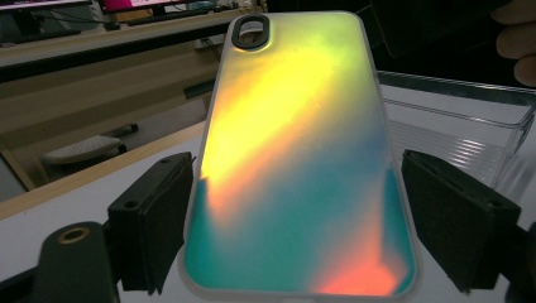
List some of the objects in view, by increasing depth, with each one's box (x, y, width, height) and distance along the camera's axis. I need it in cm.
1. clear plastic container: [378, 72, 158, 115], 34.4 cm
2. wooden desk: [0, 122, 205, 99], 38.5 cm
3. wooden desk: [0, 10, 248, 179], 115.4 cm

